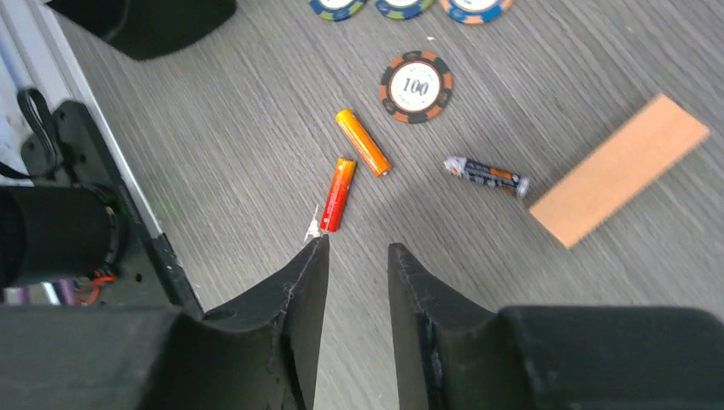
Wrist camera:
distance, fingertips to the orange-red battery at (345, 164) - 7.1 cm
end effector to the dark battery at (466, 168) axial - 5.3 cm
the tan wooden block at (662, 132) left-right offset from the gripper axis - right by 13.4 cm
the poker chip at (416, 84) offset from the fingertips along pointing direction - 9.9 cm
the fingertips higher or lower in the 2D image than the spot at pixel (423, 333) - higher
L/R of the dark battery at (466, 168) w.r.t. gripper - right
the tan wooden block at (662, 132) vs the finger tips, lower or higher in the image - higher
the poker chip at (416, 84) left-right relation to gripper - right
